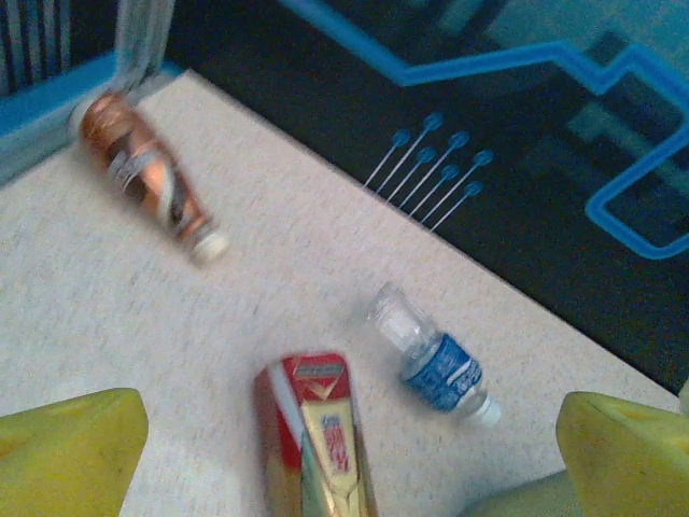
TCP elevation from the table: 10 inches
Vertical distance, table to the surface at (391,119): 4 inches
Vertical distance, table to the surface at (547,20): 10 inches
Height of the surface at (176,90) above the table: 0 inches
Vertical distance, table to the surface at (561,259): 3 inches
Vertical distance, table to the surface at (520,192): 5 inches
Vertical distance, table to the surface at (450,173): 3 inches
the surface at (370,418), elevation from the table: 0 inches
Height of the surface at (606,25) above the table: 11 inches
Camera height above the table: 13 inches
